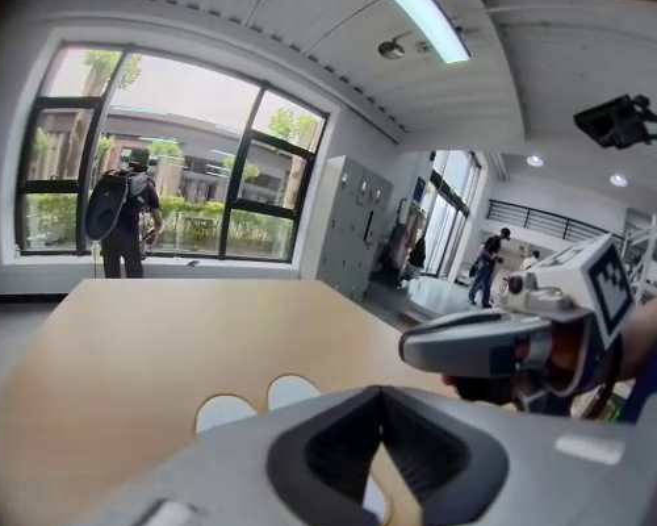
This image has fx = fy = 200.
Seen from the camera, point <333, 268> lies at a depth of 2.42 m.
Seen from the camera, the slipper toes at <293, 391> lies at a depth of 0.29 m.
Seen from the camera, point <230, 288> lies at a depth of 0.73 m.
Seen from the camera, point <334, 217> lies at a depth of 2.23 m.
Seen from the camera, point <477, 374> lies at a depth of 0.08 m.
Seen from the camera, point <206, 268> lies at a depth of 2.04 m.
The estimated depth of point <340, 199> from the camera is 2.20 m.
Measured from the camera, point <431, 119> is 2.15 m away.
